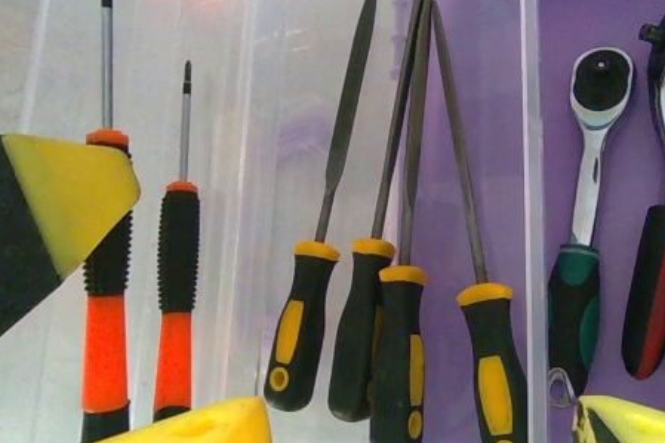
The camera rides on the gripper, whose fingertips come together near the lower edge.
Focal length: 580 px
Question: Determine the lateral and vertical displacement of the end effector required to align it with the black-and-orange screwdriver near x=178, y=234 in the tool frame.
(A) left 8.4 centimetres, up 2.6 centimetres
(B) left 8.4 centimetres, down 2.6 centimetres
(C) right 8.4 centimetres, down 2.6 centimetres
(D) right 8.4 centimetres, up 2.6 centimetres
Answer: B

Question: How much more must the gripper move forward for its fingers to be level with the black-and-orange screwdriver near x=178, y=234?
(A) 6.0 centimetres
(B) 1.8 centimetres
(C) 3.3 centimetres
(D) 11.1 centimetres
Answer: D

